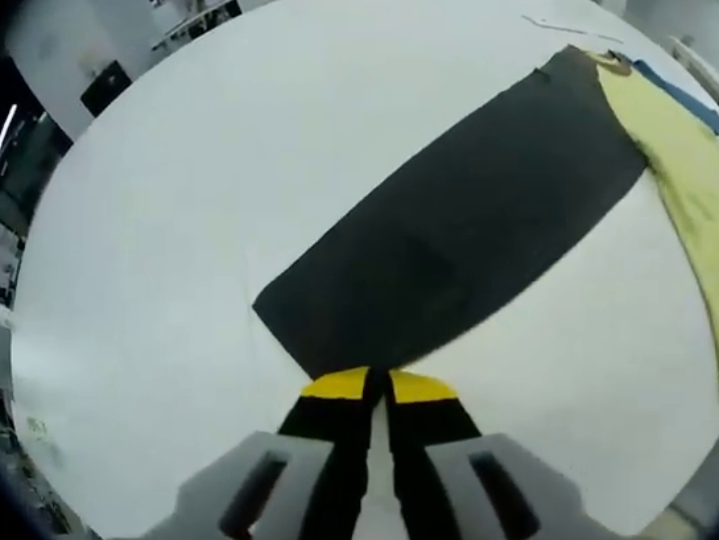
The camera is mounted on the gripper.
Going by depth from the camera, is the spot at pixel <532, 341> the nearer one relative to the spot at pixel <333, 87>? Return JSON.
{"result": true}
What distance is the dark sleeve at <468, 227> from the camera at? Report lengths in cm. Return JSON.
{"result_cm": 16.4}
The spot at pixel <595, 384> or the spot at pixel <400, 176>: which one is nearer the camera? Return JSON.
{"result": "spot at pixel <595, 384>"}
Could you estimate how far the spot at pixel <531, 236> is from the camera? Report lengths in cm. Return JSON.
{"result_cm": 15.2}
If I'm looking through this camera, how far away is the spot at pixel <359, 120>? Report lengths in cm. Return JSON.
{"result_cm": 23.5}
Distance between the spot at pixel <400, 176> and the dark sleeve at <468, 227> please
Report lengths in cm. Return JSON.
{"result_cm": 6.3}
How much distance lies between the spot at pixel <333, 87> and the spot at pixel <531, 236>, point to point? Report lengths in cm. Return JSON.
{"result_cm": 26.4}
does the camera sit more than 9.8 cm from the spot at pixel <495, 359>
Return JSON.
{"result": true}
